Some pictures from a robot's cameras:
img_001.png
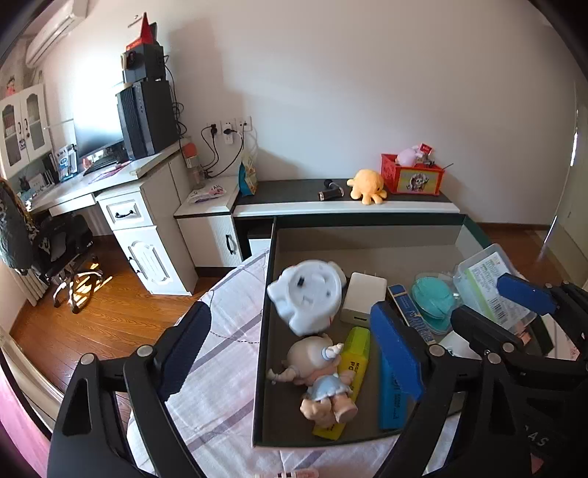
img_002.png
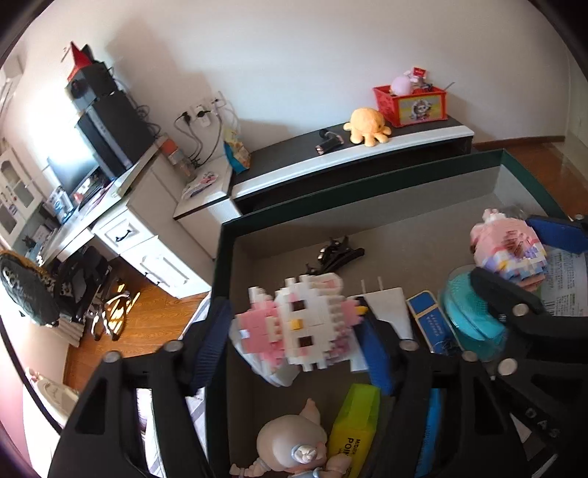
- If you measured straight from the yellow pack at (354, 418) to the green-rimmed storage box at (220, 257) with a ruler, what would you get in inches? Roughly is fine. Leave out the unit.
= 6
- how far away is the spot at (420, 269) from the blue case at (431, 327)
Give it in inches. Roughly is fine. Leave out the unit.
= 2
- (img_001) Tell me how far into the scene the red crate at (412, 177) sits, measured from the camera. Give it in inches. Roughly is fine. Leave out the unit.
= 40
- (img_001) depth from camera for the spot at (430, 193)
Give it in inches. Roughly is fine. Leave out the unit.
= 42
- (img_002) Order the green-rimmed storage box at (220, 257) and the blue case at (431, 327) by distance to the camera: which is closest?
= blue case
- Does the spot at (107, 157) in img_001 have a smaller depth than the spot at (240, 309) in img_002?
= no
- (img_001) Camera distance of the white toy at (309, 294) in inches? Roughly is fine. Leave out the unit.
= 6
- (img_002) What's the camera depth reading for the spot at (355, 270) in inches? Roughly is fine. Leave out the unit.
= 7
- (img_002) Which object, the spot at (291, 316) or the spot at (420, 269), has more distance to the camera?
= spot at (420, 269)
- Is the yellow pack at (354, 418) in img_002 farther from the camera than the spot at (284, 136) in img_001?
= no
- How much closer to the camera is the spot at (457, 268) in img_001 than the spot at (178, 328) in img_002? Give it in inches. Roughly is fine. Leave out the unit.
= 36
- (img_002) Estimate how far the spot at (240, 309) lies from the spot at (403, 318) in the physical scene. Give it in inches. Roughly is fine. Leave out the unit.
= 4
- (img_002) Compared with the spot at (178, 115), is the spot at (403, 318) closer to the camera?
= yes
